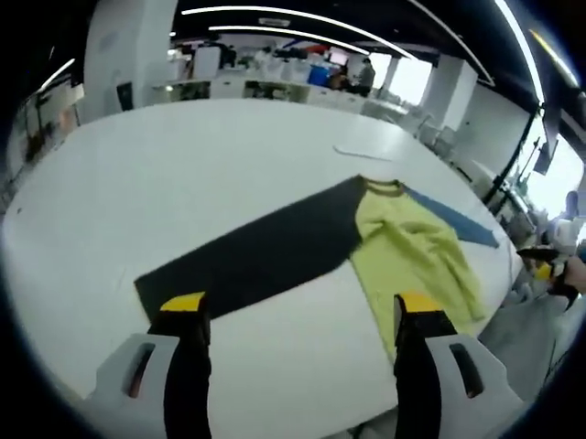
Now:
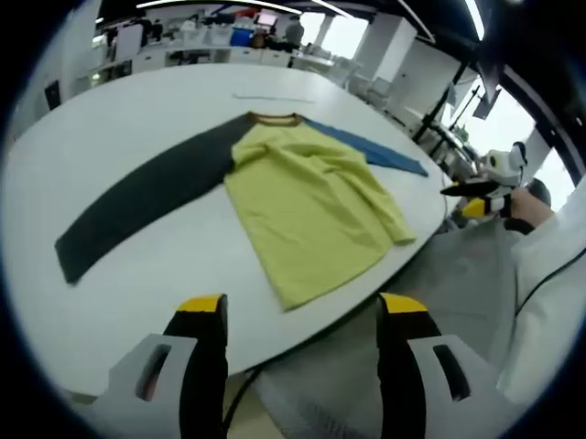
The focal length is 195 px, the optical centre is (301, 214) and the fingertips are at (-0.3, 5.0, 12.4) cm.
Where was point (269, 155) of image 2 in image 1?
[385, 231]
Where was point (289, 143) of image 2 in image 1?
[403, 220]
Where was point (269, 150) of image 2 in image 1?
[386, 226]
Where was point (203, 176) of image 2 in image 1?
[332, 251]
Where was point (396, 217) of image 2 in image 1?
[475, 295]
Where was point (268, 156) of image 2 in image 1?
[384, 232]
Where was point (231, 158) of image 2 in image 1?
[357, 233]
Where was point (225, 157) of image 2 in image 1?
[350, 230]
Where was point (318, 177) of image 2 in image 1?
[424, 257]
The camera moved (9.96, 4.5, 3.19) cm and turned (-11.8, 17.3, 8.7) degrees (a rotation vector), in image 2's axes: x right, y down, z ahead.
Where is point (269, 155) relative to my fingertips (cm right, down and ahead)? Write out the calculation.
Match in image 1: (385, 231)
Lens distortion: too large to triangulate
Estimated depth ~ 31.1 cm
Right of the camera ~ -5.2 cm
Down from the camera ~ -9.8 cm
From the fingertips = (right, down, depth) - fingertips = (-5.2, -9.8, 31.1) - (-0.3, 5.0, 12.4) = (-4.9, -14.8, 18.7) cm
Would the fingertips close on that exact spot? no
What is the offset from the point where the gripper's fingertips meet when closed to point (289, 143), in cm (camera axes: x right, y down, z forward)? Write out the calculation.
Match in image 1: (403, 220)
Lens distortion: too large to triangulate
Estimated depth ~ 32.4 cm
Right of the camera ~ -2.0 cm
Down from the camera ~ -12.5 cm
From the fingertips = (right, down, depth) - fingertips = (-2.0, -12.5, 32.4) - (-0.3, 5.0, 12.4) = (-1.7, -17.5, 20.0) cm
Would the fingertips close on that exact spot? no
